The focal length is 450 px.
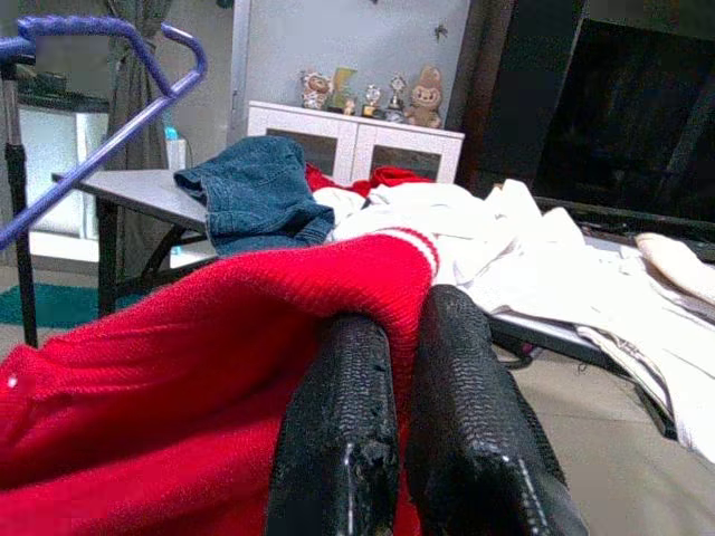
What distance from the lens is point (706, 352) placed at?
420 mm

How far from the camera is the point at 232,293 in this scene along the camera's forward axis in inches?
3.40

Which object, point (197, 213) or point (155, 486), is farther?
point (197, 213)

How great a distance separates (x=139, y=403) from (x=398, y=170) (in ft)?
2.707

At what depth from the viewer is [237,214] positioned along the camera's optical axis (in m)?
0.623

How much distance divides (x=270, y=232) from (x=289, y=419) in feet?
1.863

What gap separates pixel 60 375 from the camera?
11.5cm

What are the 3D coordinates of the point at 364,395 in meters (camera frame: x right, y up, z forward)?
(0.001, -0.018, 0.061)

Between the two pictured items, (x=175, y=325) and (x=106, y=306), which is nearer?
(x=175, y=325)

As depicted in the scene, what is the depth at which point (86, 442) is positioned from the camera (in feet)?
0.378

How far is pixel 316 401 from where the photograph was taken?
0.062 m

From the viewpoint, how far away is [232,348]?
3.84 inches

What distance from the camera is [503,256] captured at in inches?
22.02

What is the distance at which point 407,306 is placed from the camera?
0.080 meters

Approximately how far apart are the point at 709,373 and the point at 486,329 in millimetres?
438

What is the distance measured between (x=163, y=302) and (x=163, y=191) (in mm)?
776

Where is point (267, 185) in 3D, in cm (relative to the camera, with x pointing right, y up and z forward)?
(-14.9, 13.0, 75.7)

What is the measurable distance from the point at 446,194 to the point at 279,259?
20.71 inches

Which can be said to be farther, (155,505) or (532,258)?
(532,258)

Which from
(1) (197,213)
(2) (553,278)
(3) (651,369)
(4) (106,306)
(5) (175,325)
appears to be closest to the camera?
(5) (175,325)

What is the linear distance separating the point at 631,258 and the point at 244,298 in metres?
0.683

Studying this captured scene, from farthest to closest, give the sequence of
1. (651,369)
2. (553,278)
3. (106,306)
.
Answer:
(106,306) > (553,278) > (651,369)

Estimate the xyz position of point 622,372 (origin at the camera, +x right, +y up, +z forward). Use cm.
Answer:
(25.6, -10.5, 43.2)
